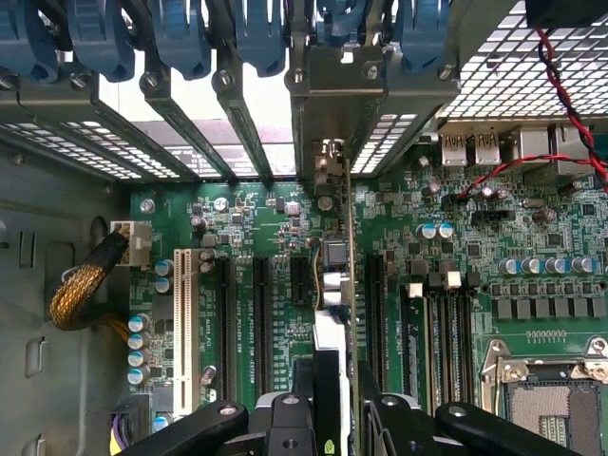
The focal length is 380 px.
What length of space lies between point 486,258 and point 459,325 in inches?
1.59

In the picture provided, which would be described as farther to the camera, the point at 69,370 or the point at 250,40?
the point at 69,370

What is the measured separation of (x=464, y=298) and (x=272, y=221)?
11.4cm

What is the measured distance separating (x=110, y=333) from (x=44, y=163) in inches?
3.69

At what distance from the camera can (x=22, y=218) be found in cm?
14.1

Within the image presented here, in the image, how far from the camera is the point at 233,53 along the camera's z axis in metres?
0.101

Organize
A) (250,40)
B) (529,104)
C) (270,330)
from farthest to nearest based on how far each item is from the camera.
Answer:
(270,330), (529,104), (250,40)

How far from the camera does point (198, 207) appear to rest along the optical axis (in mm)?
212

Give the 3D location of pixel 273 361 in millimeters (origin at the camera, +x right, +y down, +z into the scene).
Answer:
(-17, 71, 205)

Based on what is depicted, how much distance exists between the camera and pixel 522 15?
102 millimetres

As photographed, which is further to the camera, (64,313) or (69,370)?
(69,370)

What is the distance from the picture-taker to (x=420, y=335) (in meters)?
0.205

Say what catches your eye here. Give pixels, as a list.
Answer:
- edge-on gpu (351, 286)

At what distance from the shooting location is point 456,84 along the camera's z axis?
104 mm

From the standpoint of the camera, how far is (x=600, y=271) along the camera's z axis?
0.681ft

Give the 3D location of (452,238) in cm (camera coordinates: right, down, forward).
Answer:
(8.4, 0.4, 20.9)

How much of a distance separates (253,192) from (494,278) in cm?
14.4

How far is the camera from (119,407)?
191 mm
